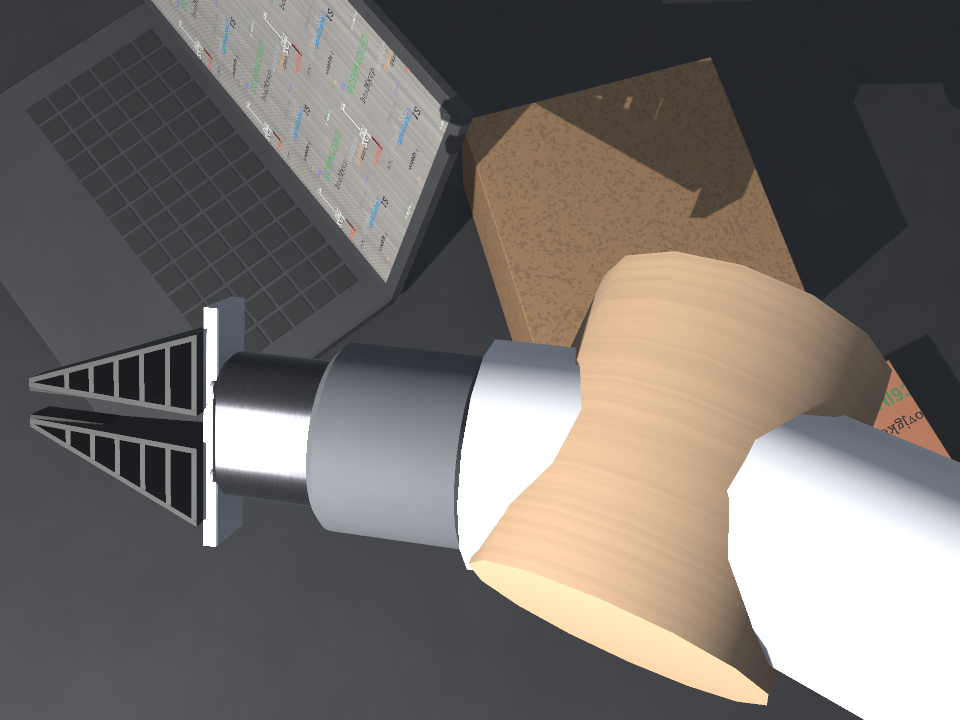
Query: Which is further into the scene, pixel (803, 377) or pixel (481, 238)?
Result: pixel (481, 238)
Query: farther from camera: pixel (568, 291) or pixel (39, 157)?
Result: pixel (39, 157)
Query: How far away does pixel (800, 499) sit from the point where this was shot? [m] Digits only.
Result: 0.361
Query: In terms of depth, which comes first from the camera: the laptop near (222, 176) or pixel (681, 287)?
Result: pixel (681, 287)
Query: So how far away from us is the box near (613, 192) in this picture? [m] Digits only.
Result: 0.795
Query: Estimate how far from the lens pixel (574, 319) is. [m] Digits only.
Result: 0.767
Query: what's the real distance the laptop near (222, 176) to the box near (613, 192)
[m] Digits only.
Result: 0.292
